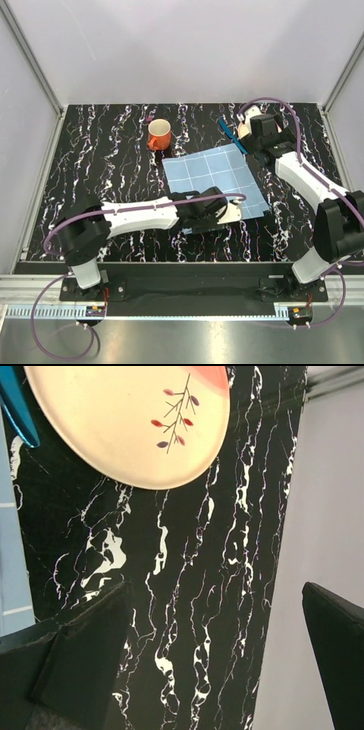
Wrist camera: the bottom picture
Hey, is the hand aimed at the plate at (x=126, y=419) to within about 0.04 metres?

nope

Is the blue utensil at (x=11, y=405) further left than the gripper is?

yep

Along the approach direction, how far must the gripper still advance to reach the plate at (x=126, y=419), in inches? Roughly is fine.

Roughly 8 inches.

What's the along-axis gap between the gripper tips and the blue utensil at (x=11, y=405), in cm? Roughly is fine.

That'd be 15 centimetres.

